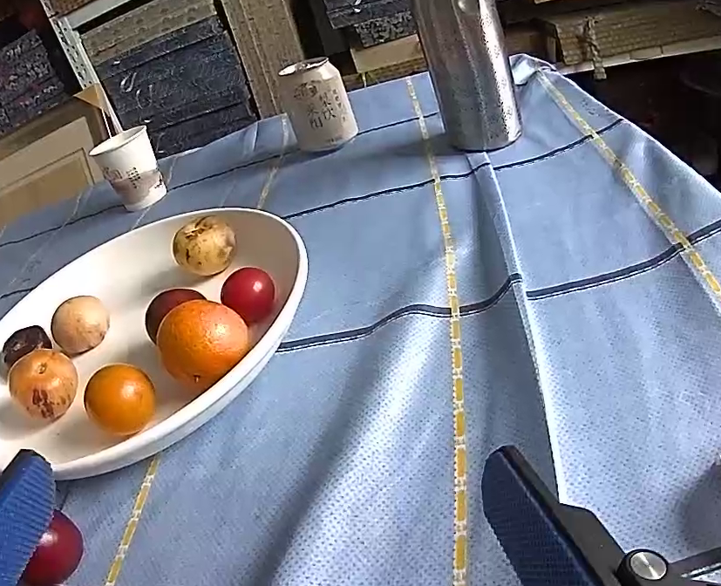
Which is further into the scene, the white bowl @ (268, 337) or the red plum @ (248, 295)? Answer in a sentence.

The red plum is the farther one.

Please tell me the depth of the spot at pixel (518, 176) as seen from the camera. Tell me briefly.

Roughly 38.7cm from the viewpoint.

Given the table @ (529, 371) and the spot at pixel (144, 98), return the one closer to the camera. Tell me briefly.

The table @ (529, 371).

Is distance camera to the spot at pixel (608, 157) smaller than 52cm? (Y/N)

Y

